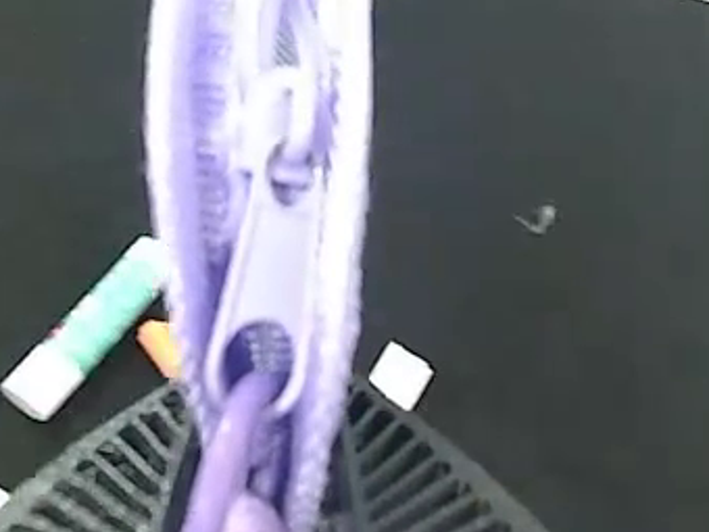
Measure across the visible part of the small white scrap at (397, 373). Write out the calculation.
True size ≈ 2.4 cm
Edges: (378, 360), (425, 392)
Size in pixels = √((425 - 378)² + (392 - 360)²) = 57 px
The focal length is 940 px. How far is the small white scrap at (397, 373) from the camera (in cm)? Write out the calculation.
Depth = focal length × true size / size in pixels = 940 × 2.4 / 57 = 39.6 cm
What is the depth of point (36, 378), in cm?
34.8
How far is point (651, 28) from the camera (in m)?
0.52
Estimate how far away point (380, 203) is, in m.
0.43
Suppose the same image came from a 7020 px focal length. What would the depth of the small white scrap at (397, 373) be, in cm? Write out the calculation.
Depth = focal length × true size / size in pixels = 7020 × 2.4 / 57 = 295.6 cm
